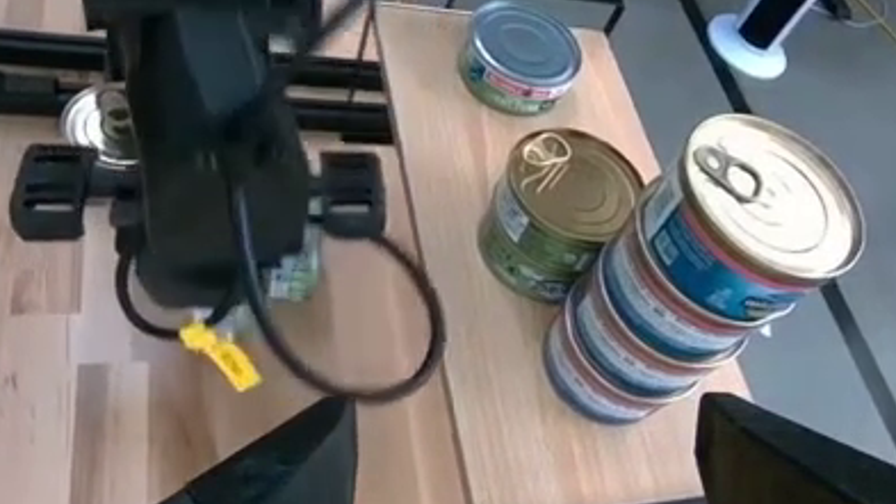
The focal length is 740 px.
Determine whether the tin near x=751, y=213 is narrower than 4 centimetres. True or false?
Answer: False
